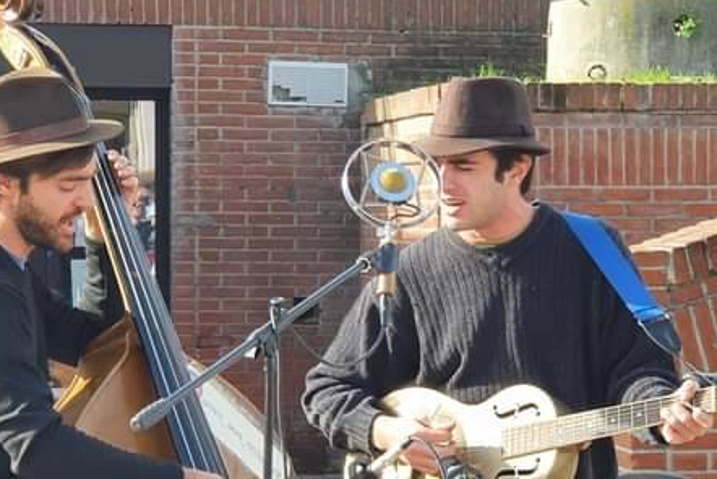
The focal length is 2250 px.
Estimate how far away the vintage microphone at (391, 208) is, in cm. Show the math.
Opposite edges: (342, 167), (387, 322)
Actual span across the view ~ 33.0 cm
Apparent span = sqrt((387 - 342)**2 + (322 - 167)**2) = 161 px
Depth = focal length * actual span / apparent span = 2250 * 33.0 / 161 = 461.2 cm
